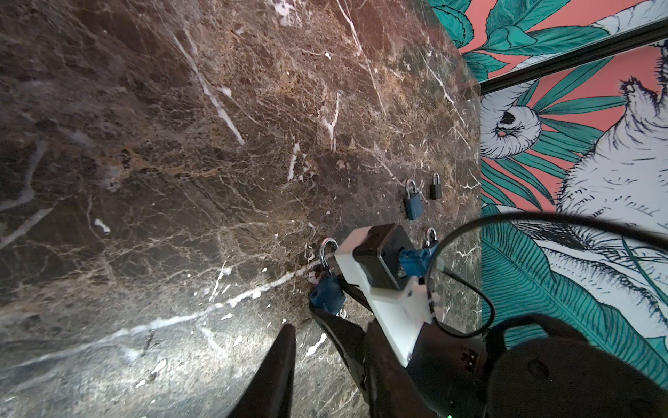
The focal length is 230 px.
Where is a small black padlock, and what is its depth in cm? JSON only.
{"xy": [435, 187], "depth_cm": 45.7}
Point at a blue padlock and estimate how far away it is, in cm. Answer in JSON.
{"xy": [411, 202], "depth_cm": 38.6}
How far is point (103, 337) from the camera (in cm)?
14.2
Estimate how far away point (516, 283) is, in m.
0.681
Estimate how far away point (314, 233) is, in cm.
25.9
